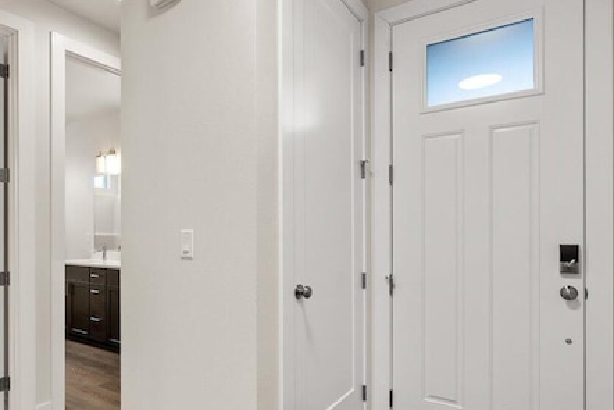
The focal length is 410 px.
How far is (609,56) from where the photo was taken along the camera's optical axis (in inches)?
80.5

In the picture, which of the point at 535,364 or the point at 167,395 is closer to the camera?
the point at 167,395

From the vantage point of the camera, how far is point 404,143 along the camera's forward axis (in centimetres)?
250

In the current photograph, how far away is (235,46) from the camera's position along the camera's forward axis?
1642mm

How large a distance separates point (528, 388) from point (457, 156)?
1.23 meters

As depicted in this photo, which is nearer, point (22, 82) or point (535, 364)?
point (535, 364)

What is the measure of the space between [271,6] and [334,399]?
187 cm

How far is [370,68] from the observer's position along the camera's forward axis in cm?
263

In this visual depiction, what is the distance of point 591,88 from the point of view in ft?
6.80

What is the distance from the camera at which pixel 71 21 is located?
294cm

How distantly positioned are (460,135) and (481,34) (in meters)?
0.55

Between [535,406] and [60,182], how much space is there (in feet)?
10.2

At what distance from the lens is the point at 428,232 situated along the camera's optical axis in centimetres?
241

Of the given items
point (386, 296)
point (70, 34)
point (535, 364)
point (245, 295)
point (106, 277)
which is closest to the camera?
point (245, 295)

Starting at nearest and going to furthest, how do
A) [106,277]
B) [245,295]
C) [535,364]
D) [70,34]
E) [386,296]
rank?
1. [245,295]
2. [535,364]
3. [386,296]
4. [70,34]
5. [106,277]

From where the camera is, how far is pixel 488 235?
226cm

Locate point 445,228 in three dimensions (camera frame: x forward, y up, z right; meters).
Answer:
(2.36, -0.14, 0.76)

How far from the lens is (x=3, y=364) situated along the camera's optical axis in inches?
95.8

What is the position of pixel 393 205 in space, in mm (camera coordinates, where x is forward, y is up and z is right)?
(2514, -7, 505)

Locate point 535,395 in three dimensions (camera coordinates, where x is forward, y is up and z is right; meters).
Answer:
(2.10, -0.95, 1.12)

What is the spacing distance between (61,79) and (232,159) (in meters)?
1.92

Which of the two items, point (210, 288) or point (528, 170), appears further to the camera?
point (528, 170)

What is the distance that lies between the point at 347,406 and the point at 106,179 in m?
4.26
